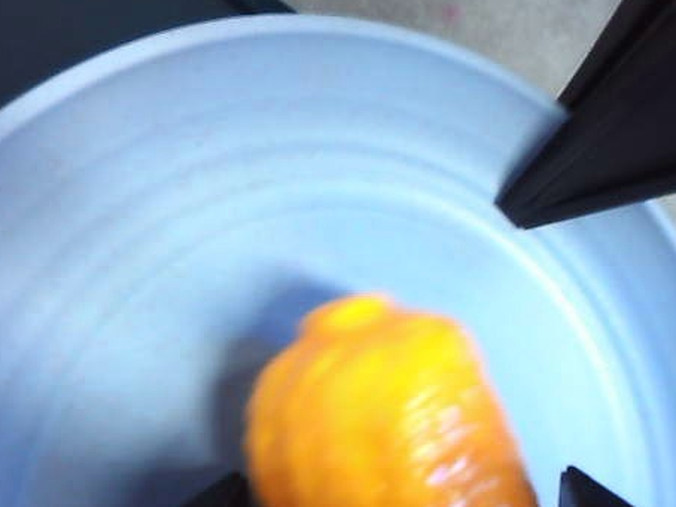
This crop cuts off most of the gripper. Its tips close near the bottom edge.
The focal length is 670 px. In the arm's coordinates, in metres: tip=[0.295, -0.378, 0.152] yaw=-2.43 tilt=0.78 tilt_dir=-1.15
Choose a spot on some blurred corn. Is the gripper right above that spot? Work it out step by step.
Blurred corn: pixel (396, 491)
Spot straight below the gripper: (411, 488)
Offset right in the picture: about -0.008 m
Offset up in the picture: about -0.003 m
Picture right, in the arm's axes = (cos(yaw), sin(yaw)) = (cos(-2.43), sin(-2.43)) = (-0.757, -0.653)
Picture up, in the arm's axes = (-sin(yaw), cos(yaw)) = (0.653, -0.757)
Move = offset right * picture right + offset up * picture up = -0.008 * (-0.757, -0.653) + (-0.003) * (0.653, -0.757) = (0.004, 0.007) m
Goal = tip + move = (0.295, -0.378) + (0.004, 0.007) = (0.299, -0.371) m
Length of the move = sqrt(0.004^2 + 0.007^2) = 0.008 m
Lined up (within 0.02 m)? 0.008 < 0.02, so yes
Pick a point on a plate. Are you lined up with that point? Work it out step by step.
Plate: pixel (97, 238)
Spot straight below the gripper: (411, 488)
Offset right in the picture: about -0.059 m
Offset up in the picture: about 0.045 m
Picture right, in the arm's axes = (cos(yaw), sin(yaw)) = (cos(-2.43), sin(-2.43)) = (-0.757, -0.653)
Picture up, in the arm's axes = (-sin(yaw), cos(yaw)) = (0.653, -0.757)
Move = offset right * picture right + offset up * picture up = -0.059 * (-0.757, -0.653) + 0.045 * (0.653, -0.757) = (0.074, 0.004) m
Goal = tip + move = (0.295, -0.378) + (0.074, 0.004) = (0.369, -0.374) m
Length of the move = sqrt(0.074^2 + 0.004^2) = 0.074 m
Lined up (within 0.02 m)? 0.074 >= 0.02, so no
